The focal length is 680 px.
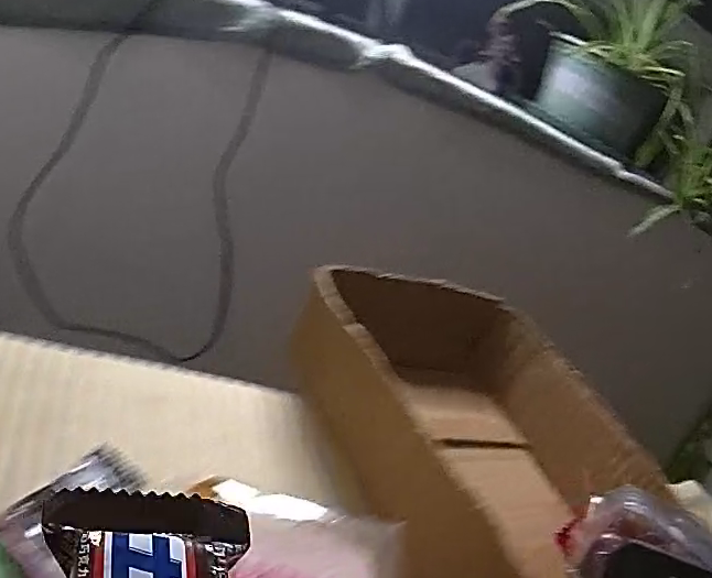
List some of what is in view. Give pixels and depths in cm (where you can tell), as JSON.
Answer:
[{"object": "potted plant", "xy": [606, 67], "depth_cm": 73.3}, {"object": "box", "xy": [475, 476]}]

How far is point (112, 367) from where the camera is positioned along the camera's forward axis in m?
0.337

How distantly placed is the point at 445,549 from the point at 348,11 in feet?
1.991

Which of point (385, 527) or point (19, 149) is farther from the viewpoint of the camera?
point (19, 149)

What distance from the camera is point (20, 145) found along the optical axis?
0.555 meters

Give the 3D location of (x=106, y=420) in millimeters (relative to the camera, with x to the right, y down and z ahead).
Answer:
(-117, 60, 298)

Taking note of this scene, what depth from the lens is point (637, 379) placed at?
89.3 centimetres

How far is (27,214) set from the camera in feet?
1.908

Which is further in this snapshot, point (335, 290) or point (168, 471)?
point (335, 290)

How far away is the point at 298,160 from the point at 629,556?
529 millimetres

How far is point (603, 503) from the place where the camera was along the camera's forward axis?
0.607ft

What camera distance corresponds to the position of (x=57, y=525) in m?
0.108

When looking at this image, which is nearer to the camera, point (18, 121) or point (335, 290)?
point (335, 290)

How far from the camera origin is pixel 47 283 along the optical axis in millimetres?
617

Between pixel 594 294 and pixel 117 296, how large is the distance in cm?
55.5

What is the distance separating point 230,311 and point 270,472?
399 millimetres

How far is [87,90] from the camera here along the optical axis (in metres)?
0.556

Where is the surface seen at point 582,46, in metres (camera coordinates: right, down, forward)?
(0.274, -0.286, 0.723)
